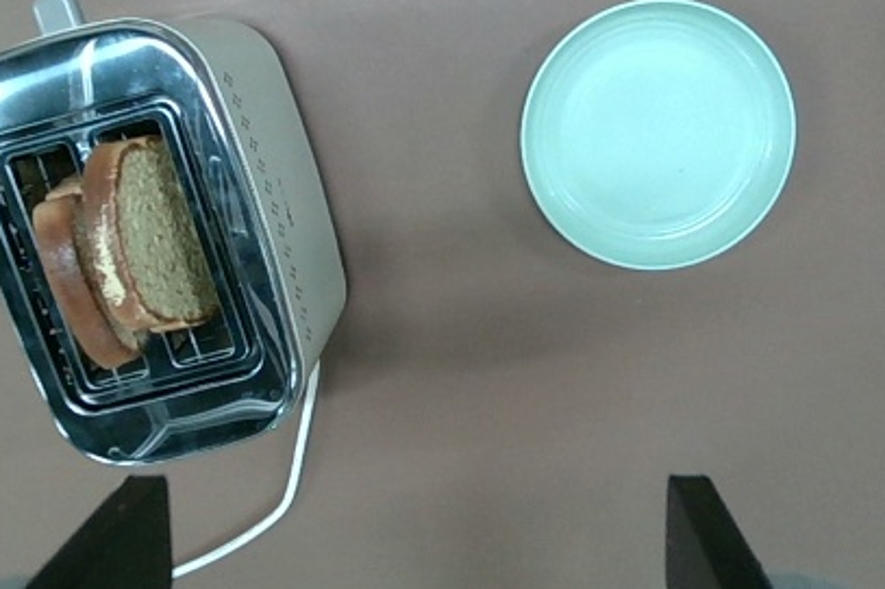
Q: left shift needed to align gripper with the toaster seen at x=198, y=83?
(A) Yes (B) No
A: A
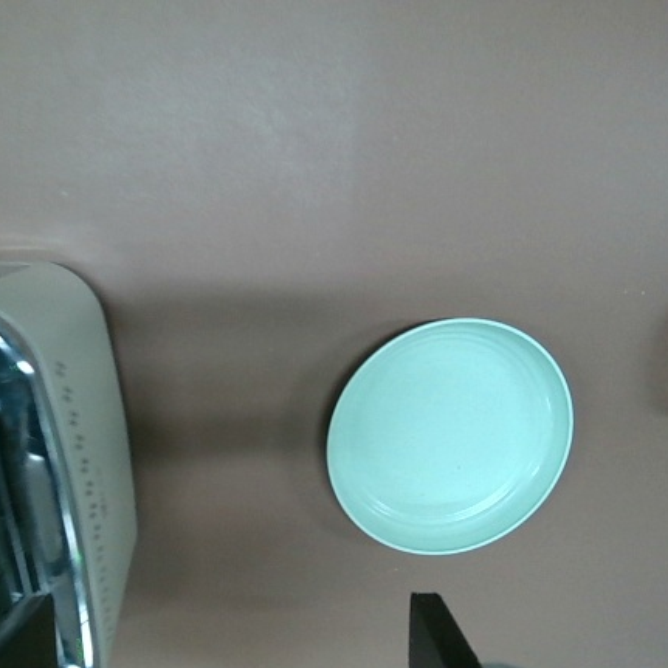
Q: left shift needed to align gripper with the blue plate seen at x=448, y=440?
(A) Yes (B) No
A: B
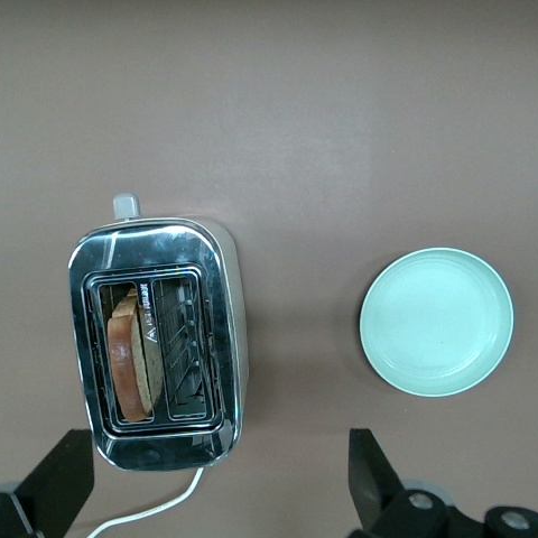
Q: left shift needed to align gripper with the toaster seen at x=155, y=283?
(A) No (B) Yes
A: B
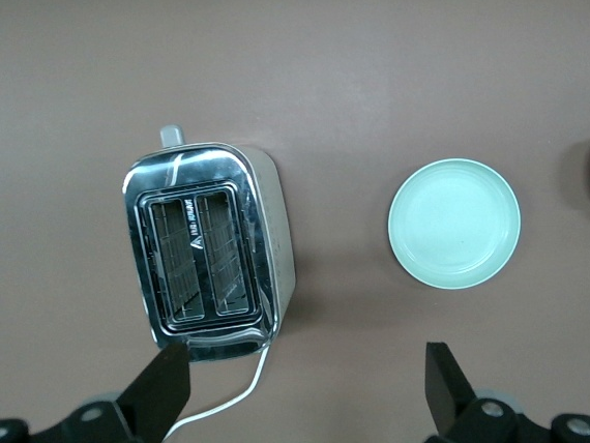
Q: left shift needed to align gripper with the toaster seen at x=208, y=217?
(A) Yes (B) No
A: A
